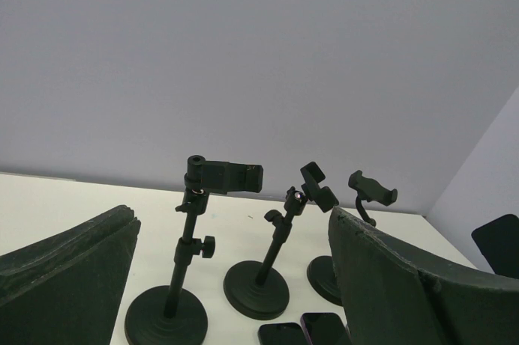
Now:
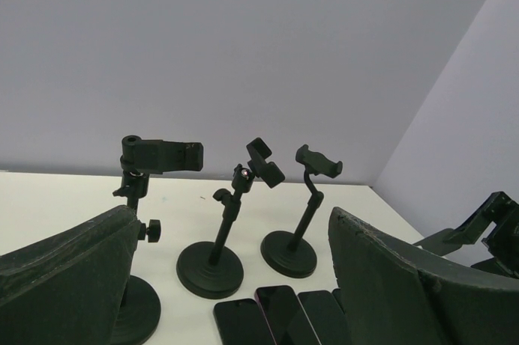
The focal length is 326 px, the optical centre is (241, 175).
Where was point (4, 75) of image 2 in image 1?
[84, 95]
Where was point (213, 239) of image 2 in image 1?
[261, 259]
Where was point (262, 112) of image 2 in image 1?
[314, 136]
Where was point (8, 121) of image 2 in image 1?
[82, 136]
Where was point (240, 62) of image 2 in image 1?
[296, 87]
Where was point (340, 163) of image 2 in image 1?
[394, 191]
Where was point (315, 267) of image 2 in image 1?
hidden
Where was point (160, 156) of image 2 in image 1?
[226, 177]
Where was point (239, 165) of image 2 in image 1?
[292, 188]
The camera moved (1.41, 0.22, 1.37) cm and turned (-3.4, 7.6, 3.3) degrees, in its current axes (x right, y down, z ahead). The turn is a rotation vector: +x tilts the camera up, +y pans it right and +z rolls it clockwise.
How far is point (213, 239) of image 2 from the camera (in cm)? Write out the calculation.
Match in image 1: (261, 259)
Lens distortion: small
Without the rotation = (261, 259) rotated by (3.4, -7.6, -3.3) degrees = (222, 239)
Parallax in x = 222 - 213 = 9 px, too small to triangulate
Depth ≈ 61.1 cm
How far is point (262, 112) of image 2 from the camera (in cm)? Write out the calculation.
Match in image 1: (314, 136)
Lens distortion: small
Without the rotation = (314, 136) rotated by (3.4, -7.6, -3.3) degrees = (267, 114)
Parallax in x = 267 - 262 = 5 px, too small to triangulate
Depth ≈ 74.4 cm
